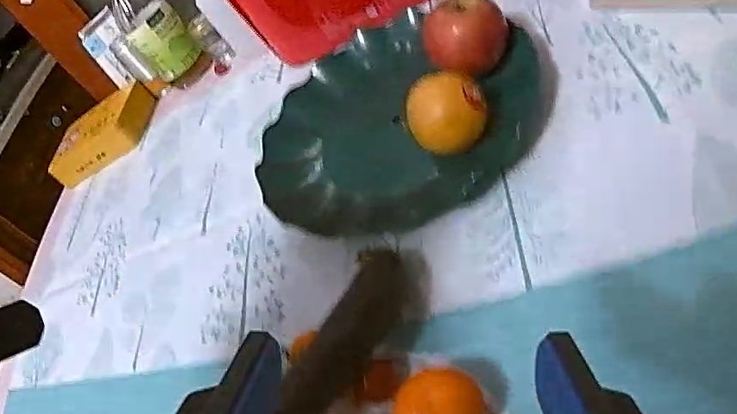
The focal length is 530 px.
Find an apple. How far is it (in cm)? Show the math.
Pixel: (465, 36)
Edges: (422, 24), (507, 42)
Apparent size = √((507 − 422)² + (42 − 24)²) = 87 px
True size ≈ 6.6 cm
Distance = focal length × true size / apparent size = 530 × 6.6 / 87 = 40.2 cm
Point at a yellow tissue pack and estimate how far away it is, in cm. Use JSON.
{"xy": [110, 129], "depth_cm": 62.6}
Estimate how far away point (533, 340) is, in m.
0.271
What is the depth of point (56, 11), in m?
0.654
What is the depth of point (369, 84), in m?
0.460
